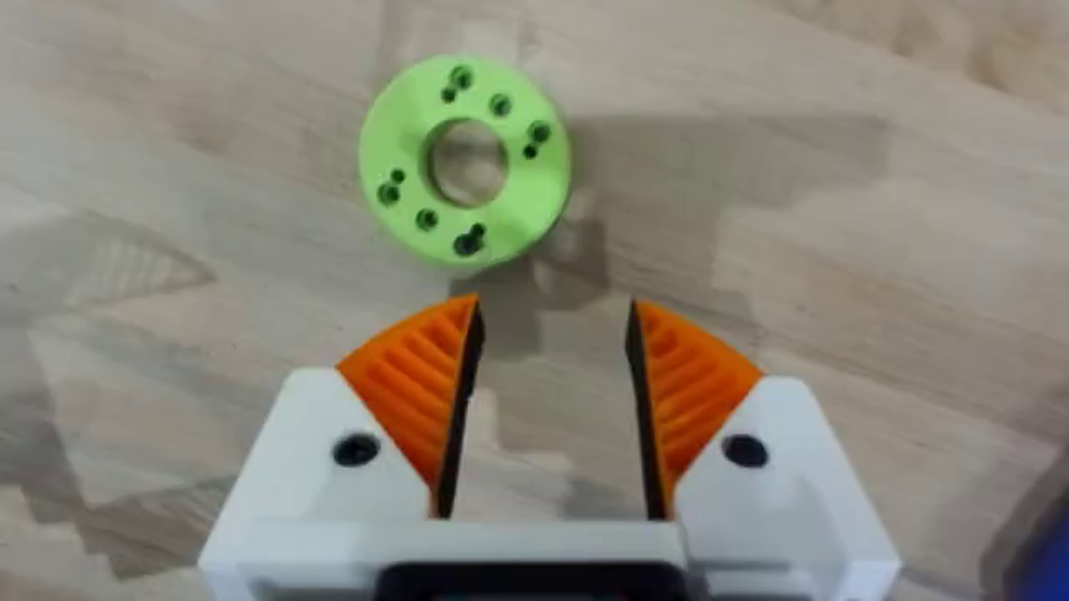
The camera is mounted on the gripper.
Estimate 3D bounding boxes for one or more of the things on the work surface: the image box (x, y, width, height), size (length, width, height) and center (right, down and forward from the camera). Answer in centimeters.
1. green ring: [357, 57, 214, 213]; [8.5, 8.4, 2.0]; [-2.9, -5.8, 26.2] cm

